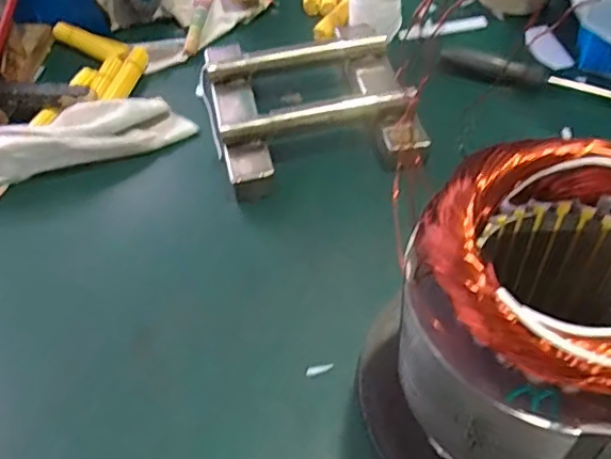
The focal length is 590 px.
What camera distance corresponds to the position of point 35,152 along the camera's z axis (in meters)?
0.51

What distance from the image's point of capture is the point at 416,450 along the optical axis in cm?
36.3

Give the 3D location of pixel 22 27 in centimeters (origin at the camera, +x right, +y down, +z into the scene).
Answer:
(-31.9, -22.8, 66.8)

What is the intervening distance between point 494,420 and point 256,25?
21.97 inches

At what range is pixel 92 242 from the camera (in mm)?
490

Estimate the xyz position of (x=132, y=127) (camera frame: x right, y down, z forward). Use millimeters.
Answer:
(-164, -96, 560)

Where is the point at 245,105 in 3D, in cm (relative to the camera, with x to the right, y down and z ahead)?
(-5.7, -11.8, 56.2)

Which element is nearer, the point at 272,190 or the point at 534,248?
the point at 534,248

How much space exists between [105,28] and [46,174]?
0.23 meters

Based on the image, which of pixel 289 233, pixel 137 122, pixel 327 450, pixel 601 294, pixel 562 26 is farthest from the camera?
pixel 562 26

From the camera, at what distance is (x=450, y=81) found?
23.82 inches

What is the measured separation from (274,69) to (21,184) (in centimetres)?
26.0

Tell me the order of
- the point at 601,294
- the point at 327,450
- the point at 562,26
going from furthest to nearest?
1. the point at 562,26
2. the point at 327,450
3. the point at 601,294

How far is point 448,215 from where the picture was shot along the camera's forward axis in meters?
0.28

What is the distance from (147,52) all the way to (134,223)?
231mm

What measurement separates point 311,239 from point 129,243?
151 mm

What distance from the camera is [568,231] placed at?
1.060ft

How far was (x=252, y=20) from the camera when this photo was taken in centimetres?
69.3

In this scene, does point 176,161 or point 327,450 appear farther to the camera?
point 176,161

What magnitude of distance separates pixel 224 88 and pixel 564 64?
0.35m

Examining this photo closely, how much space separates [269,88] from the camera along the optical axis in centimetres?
58.9

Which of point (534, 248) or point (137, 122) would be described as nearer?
point (534, 248)

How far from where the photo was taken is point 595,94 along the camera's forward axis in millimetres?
567
